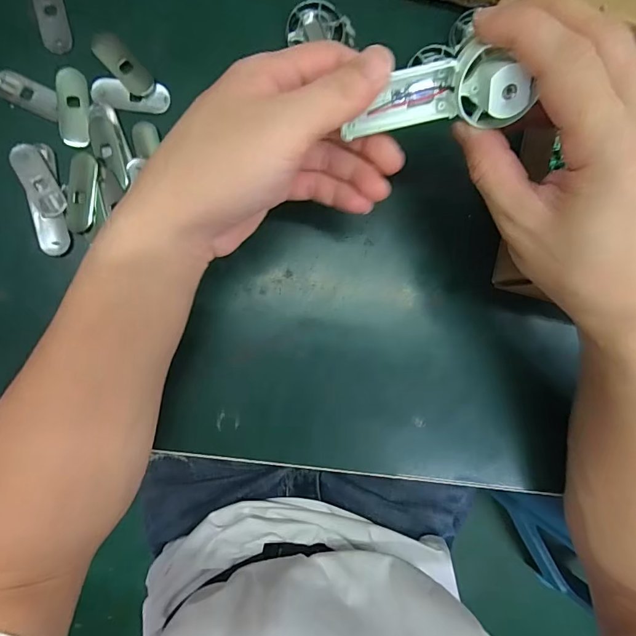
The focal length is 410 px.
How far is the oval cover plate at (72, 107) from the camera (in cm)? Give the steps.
Opposite edges: (71, 67), (76, 148)
Physical size ≈ 5.3 cm
Size in the image = √((76 - 71)² + (148 - 67)²) = 81 px
Depth = focal length × physical size / size in the image = 410 × 5.3 / 81 = 26.8 cm
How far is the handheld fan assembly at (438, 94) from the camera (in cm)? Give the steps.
Opposite edges: (343, 125), (530, 109)
Physical size ≈ 9.0 cm
Size in the image = √((530 - 343)² + (125 - 109)²) = 188 px
Depth = focal length × physical size / size in the image = 410 × 9.0 / 188 = 19.6 cm
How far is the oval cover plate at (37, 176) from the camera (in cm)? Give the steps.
Opposite edges: (20, 144), (56, 217)
Physical size ≈ 5.3 cm
Size in the image = √((56 - 20)² + (217 - 144)²) = 81 px
Depth = focal length × physical size / size in the image = 410 × 5.3 / 81 = 26.8 cm
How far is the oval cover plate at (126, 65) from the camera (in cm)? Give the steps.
Opposite edges: (95, 34), (150, 93)
Physical size ≈ 5.3 cm
Size in the image = √((150 - 95)² + (93 - 34)²) = 81 px
Depth = focal length × physical size / size in the image = 410 × 5.3 / 81 = 26.8 cm
